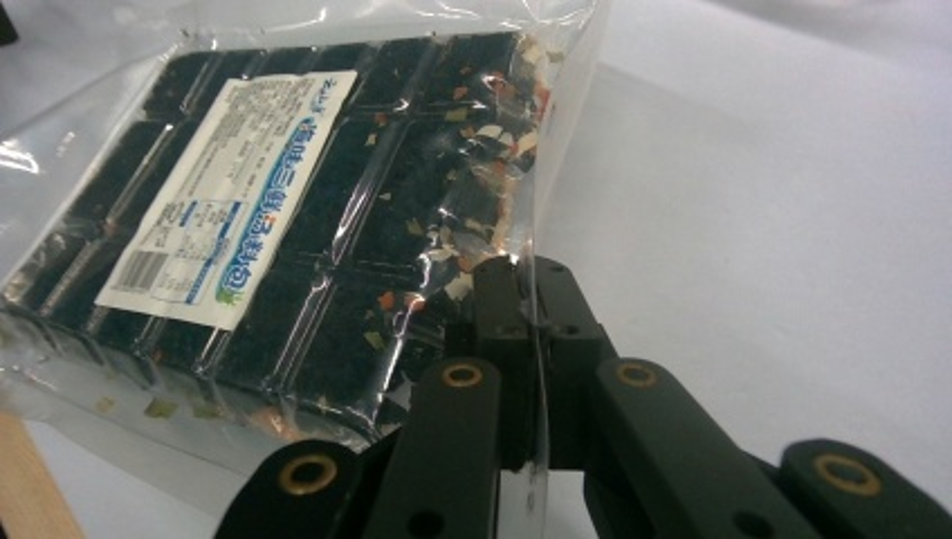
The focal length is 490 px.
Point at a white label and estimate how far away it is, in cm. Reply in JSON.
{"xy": [196, 259], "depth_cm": 15.7}
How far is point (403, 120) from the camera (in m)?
0.157
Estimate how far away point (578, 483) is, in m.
0.123
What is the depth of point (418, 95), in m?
0.161
